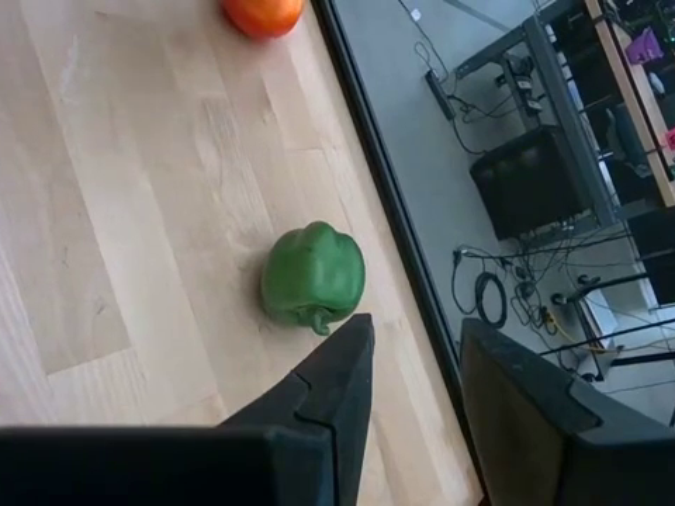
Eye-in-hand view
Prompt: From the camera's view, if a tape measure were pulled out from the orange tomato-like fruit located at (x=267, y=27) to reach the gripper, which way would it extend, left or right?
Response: right

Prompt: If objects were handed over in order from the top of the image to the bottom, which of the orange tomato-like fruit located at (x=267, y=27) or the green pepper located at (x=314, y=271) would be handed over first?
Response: the orange tomato-like fruit

